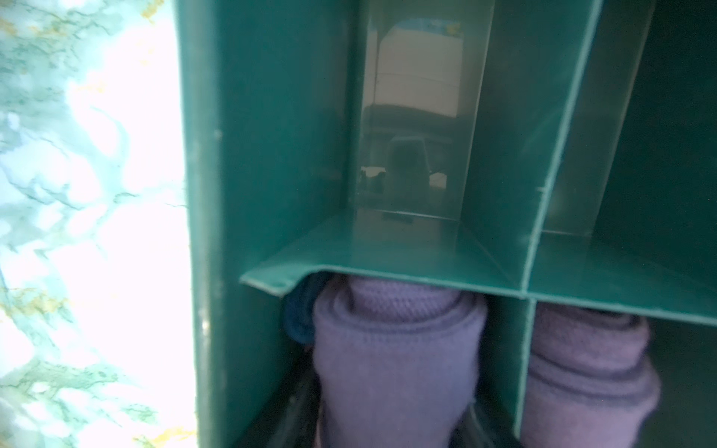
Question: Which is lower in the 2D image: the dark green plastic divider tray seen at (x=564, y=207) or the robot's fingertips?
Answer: the robot's fingertips

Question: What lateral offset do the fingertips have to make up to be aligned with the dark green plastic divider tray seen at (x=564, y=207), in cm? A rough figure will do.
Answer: right by 9 cm

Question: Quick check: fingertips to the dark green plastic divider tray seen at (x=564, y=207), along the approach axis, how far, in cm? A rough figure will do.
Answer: ~4 cm

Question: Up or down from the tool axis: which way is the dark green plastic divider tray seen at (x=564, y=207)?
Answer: up

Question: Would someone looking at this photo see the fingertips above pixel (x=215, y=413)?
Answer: yes

